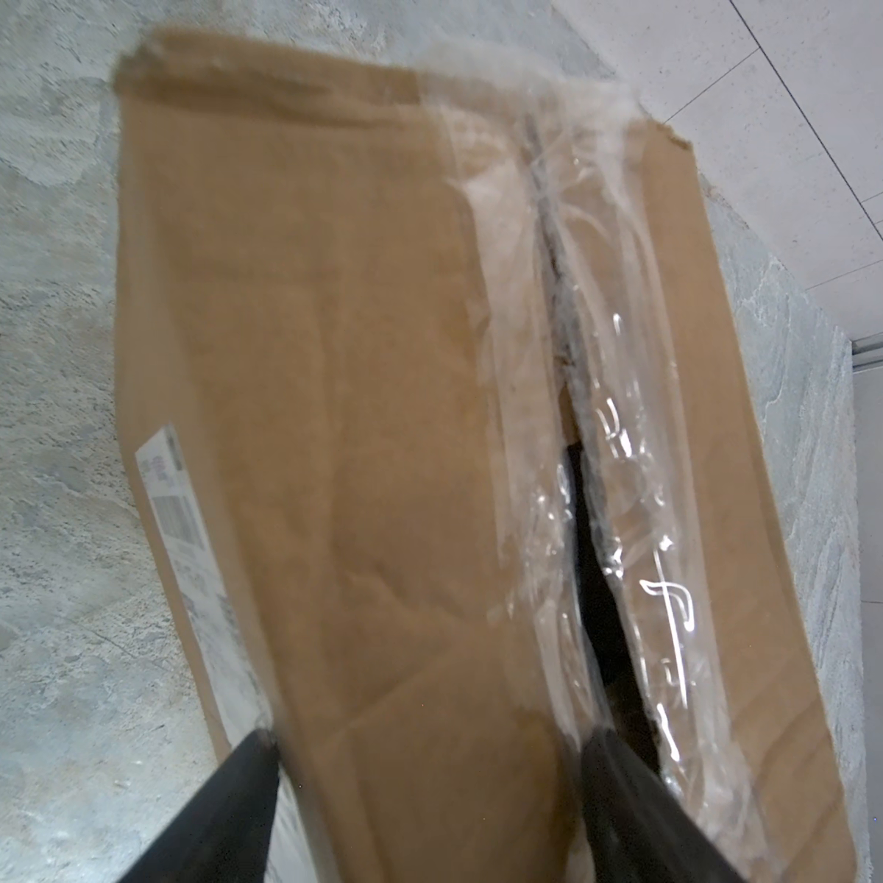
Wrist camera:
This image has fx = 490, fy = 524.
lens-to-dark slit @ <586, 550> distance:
93 mm
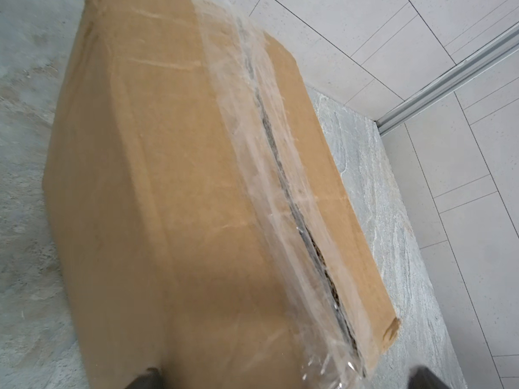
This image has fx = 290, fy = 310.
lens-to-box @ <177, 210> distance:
95 mm
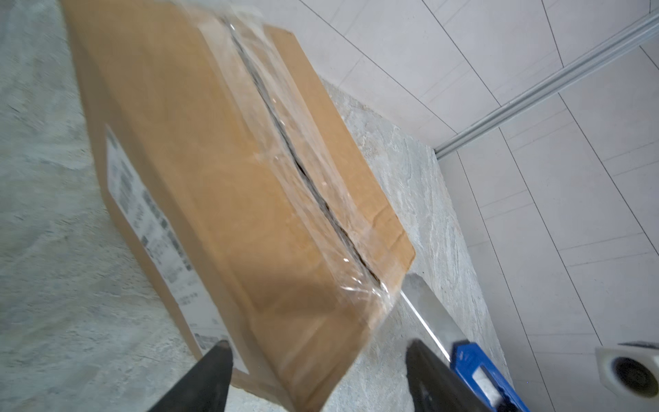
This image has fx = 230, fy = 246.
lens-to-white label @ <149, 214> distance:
113 mm
